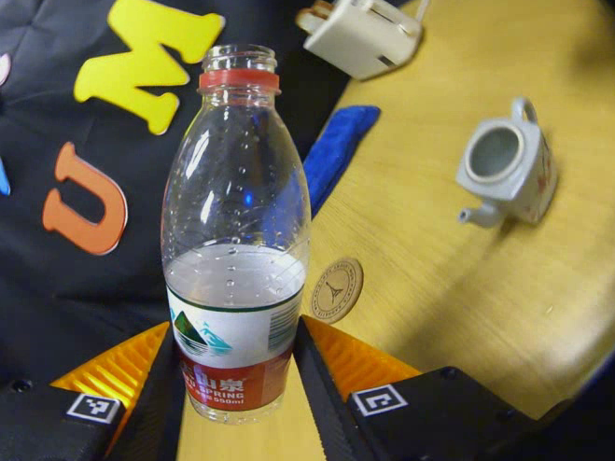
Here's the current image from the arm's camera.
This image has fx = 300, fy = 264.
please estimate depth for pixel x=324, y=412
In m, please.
about 0.083 m

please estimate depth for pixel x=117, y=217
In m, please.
about 0.616 m

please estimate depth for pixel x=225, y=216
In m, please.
about 0.089 m

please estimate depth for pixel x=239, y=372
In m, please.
about 0.107 m

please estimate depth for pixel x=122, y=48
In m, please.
about 0.437 m

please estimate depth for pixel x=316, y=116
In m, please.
about 0.600 m

